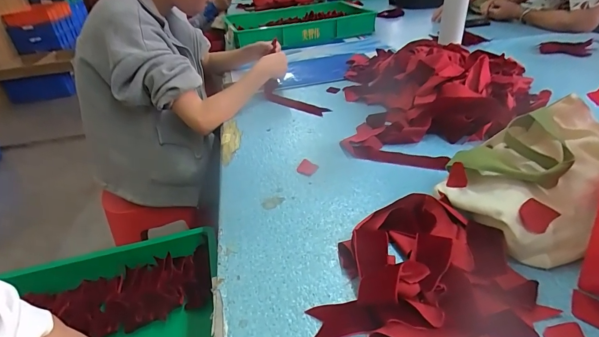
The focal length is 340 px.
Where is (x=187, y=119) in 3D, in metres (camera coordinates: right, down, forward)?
(-0.245, -0.106, 0.749)

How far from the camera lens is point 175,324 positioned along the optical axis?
0.623 metres

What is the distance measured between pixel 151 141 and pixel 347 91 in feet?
1.644

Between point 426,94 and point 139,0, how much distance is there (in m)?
0.624

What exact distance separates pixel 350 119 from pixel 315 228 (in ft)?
1.118

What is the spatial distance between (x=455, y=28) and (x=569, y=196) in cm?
72.2

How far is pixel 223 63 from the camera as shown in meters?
1.112

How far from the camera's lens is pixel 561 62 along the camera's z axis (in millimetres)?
993

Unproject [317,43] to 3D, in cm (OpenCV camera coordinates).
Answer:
(6.6, -46.9, 131.1)

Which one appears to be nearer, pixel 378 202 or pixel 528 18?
pixel 378 202

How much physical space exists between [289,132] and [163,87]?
0.276m

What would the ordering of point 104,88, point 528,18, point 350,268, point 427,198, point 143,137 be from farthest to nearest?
point 528,18 → point 143,137 → point 104,88 → point 427,198 → point 350,268

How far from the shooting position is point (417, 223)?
1.424 feet

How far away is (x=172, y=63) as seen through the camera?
27.83 inches

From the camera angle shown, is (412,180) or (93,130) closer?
(412,180)

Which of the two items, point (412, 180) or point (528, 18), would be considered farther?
point (528, 18)

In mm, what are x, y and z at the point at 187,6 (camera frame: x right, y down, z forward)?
(-258, -372, 800)

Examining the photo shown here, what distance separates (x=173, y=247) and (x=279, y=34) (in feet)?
2.754

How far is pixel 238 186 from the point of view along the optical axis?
56.4 cm

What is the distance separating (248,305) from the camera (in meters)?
0.368

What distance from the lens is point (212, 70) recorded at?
116.8 cm

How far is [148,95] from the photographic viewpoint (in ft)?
2.375

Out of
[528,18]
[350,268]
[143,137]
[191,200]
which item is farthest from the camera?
[528,18]
